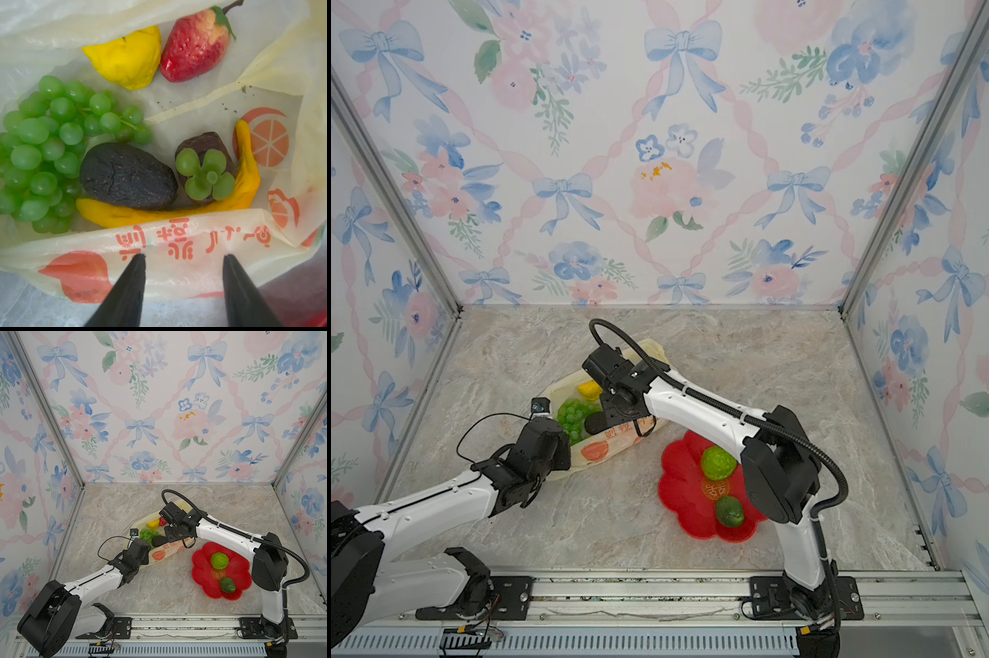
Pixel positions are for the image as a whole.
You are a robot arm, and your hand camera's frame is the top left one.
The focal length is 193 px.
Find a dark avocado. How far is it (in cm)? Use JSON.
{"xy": [129, 177], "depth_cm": 16.2}
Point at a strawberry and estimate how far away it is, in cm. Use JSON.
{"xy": [194, 45], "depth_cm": 16.8}
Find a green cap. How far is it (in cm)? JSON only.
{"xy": [203, 167], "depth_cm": 14.9}
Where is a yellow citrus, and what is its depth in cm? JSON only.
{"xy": [129, 58], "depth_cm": 15.3}
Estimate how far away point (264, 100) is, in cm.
20.8
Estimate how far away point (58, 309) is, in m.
0.208
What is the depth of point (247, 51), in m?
0.208
